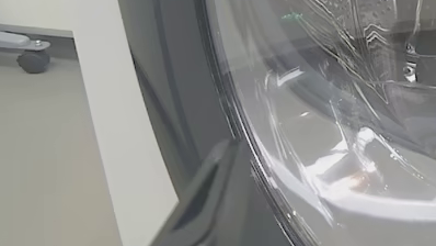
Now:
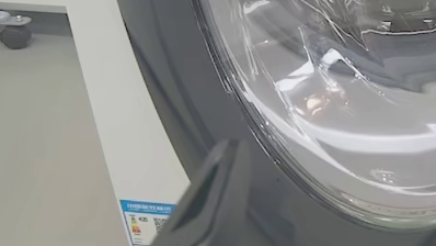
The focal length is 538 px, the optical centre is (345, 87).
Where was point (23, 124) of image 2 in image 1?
[36, 154]
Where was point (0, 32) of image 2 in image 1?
[19, 56]
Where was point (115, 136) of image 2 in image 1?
[123, 187]
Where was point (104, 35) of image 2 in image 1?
[113, 83]
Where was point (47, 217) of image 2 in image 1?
out of view
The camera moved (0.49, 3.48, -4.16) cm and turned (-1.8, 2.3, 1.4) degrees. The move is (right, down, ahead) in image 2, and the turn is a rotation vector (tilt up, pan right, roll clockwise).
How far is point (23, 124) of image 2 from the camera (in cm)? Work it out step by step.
Match in image 1: (36, 154)
Lens distortion: too large to triangulate
Depth ≈ 90.7 cm
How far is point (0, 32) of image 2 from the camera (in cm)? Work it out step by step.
Match in image 1: (19, 56)
Lens distortion: too large to triangulate
Depth ≈ 112.2 cm
